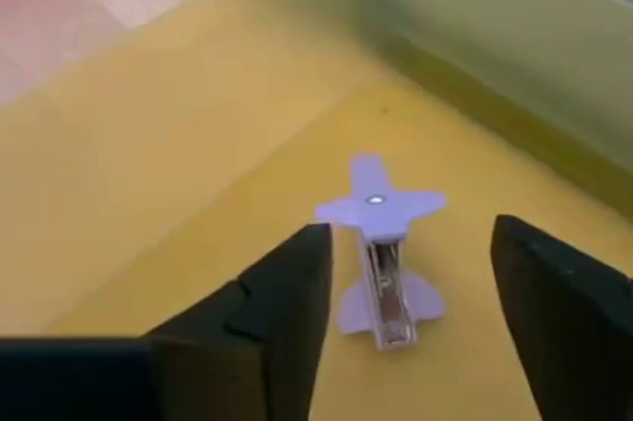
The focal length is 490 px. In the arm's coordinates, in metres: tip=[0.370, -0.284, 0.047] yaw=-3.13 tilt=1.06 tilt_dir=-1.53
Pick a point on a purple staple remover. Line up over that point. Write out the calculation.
Purple staple remover: at (378, 253)
Going straight down, the gripper lands at: (409, 312)
Offset right in the image: about -0.009 m
Offset up in the image: about 0.010 m
Image right, in the arm's axes = (cos(yaw), sin(yaw)) = (cos(-3.13), sin(-3.13)) = (-1.000, -0.012)
Image up, in the arm's axes = (-sin(yaw), cos(yaw)) = (0.012, -1.000)
Move = offset right * image right + offset up * image up = -0.009 * (-1.000, -0.012) + 0.010 * (0.012, -1.000) = (0.009, -0.010) m
Goal = tip + move = (0.370, -0.284) + (0.009, -0.010) = (0.379, -0.294) m
Distance to move = sqrt(0.009^2 + (-0.010)^2) = 0.013 m
Lined up before the move (within 0.02 m)? 0.013 < 0.02, so yes
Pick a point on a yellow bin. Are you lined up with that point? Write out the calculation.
Yellow bin: at (603, 75)
Going straight down, the gripper lands at: (409, 312)
Offset right in the image: about 0.058 m
Offset up in the image: about 0.051 m
Image right, in the arm's axes = (cos(yaw), sin(yaw)) = (cos(-3.13), sin(-3.13)) = (-1.000, -0.012)
Image up, in the arm's axes = (-sin(yaw), cos(yaw)) = (0.012, -1.000)
Move = offset right * image right + offset up * image up = 0.058 * (-1.000, -0.012) + 0.051 * (0.012, -1.000) = (-0.057, -0.052) m
Goal = tip + move = (0.370, -0.284) + (-0.057, -0.052) = (0.313, -0.336) m
Distance to move = sqrt((-0.057)^2 + (-0.052)^2) = 0.077 m
Lined up (within 0.02 m)? 0.077 >= 0.02, so no
